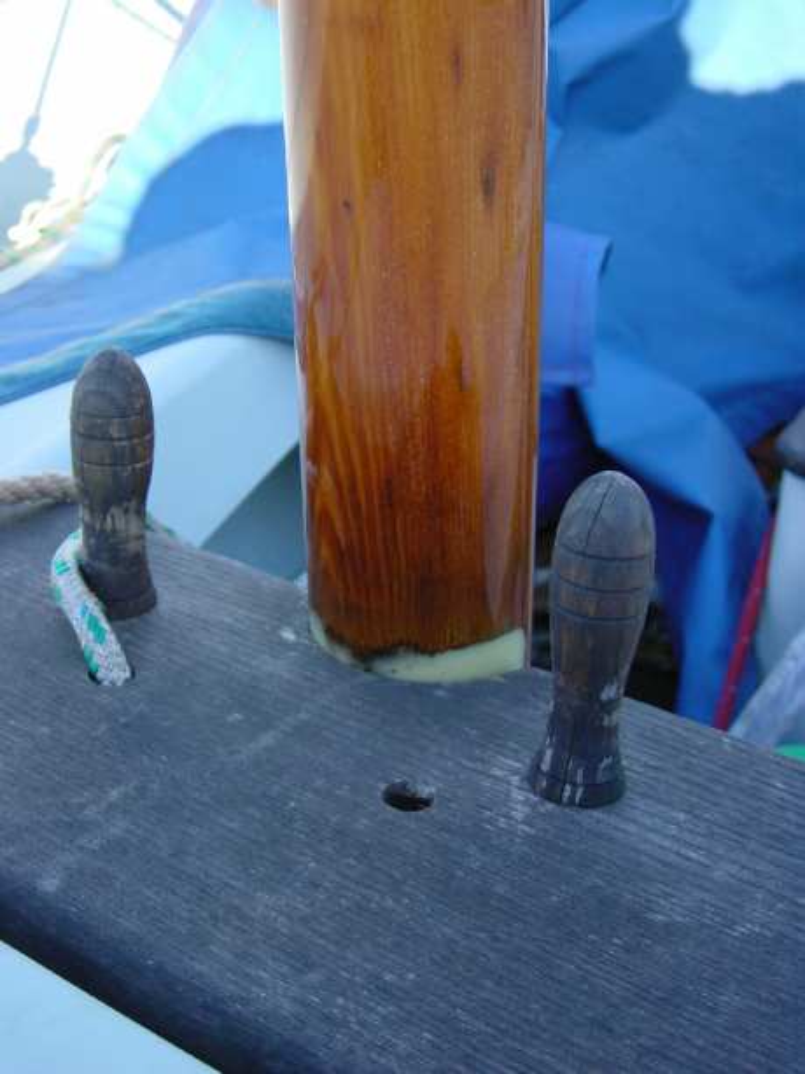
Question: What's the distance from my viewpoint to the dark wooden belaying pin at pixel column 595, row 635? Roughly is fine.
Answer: 23 inches

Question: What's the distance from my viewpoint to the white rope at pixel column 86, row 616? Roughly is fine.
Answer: 27 inches

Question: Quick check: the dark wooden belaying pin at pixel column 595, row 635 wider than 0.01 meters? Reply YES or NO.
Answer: YES

